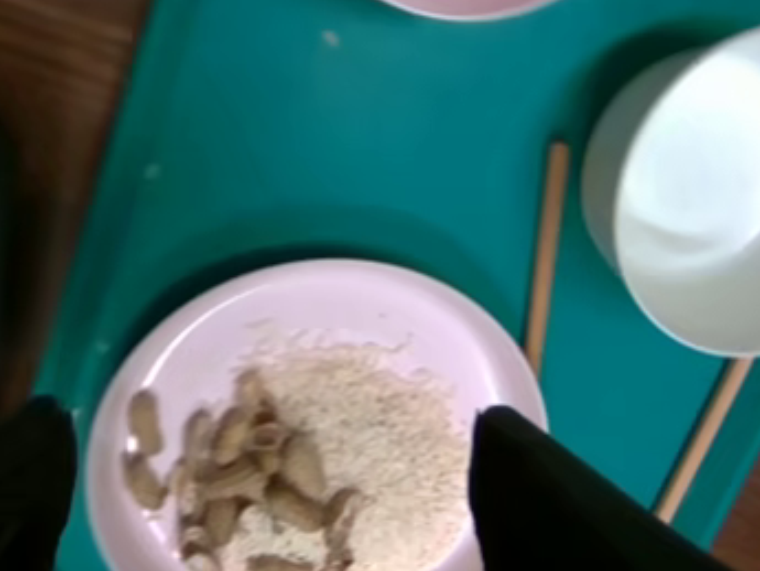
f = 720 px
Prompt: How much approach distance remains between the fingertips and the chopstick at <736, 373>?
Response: ~17.1 cm

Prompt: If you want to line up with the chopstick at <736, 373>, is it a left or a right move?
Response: Right

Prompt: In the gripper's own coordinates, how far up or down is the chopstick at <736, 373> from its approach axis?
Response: Down: 13.9 cm

